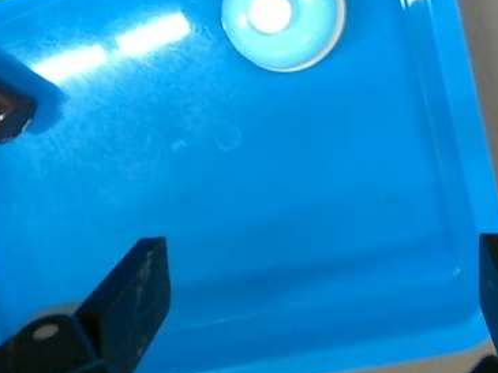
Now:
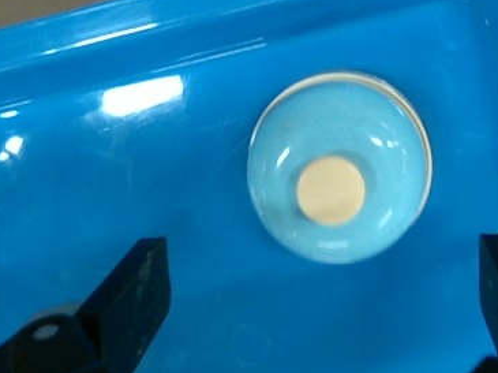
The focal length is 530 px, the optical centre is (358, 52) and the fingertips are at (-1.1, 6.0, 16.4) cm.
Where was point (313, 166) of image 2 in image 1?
out of view
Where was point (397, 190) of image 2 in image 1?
[315, 18]
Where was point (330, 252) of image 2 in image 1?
[274, 59]
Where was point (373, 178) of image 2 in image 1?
[298, 8]
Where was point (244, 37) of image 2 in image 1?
out of view
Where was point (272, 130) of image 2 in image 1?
out of view
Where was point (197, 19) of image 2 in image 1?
out of view
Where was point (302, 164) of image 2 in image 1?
out of view
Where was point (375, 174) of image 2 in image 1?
[300, 5]
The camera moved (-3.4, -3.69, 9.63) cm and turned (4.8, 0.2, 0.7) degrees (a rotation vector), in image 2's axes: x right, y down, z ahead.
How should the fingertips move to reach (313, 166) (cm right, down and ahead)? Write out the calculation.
Same point in image 1: out of view, so can't triangulate
Estimated depth ≈ 15.2 cm
Right of the camera = (x − centre x) × depth ÷ focal length = (313 − 358) × 15.2 ÷ 530 = -1.3 cm
Down from the camera = (y − centre y) × depth ÷ focal length = (166 − 52) × 15.2 ÷ 530 = 3.3 cm
From the fingertips = (right, down, depth) − fingertips = (-1.3, 3.3, 15.2) − (-1.1, 6.0, 16.4) = (-0.2, -2.7, -1.2) cm
If I closed now, would that point be between the fingertips? no
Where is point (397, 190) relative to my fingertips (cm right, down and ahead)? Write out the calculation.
Same point in image 1: (315, 18)
Lens distortion: small
Without the rotation = (315, 18) rotated by (-4.8, -0.2, -0.7) degrees = (313, 63)
Shift in y = 63 − 190 = -127 px
Pixels from centre = 63 − 52 = 11 px
Depth = (focal length × move down − pixels from centre × move ahead) ÷ shift = (530 × (-3.69) − 11 × 9.63) ÷ (-127) = (-1955.7 − 105.93) ÷ (-127) = -2061.63 ÷ (-127) = 16.2 cm
Right of the camera = (x − centre x) × depth ÷ focal length = (397 − 358) × 16.2 ÷ 530 = 1.2 cm
Down from the camera = (y − centre y) × depth ÷ focal length = (190 − 52) × 16.2 ÷ 530 = 4.2 cm
From the fingertips = (right, down, depth) − fingertips = (1.2, 4.2, 16.2) − (-1.1, 6.0, 16.4) = (2.3, -1.8, -0.2) cm
If I closed now, would that point be between the fingertips? maybe
